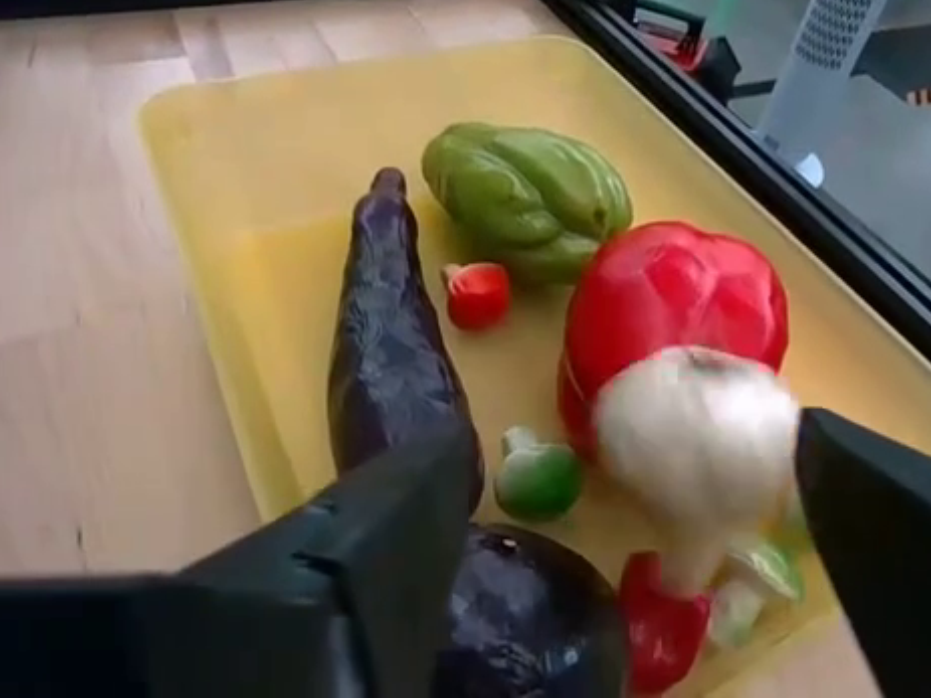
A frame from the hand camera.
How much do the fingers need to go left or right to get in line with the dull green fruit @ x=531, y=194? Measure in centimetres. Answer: Should be 2.3 cm left.
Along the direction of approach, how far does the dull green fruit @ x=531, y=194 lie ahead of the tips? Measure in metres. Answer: Approximately 0.154 m.
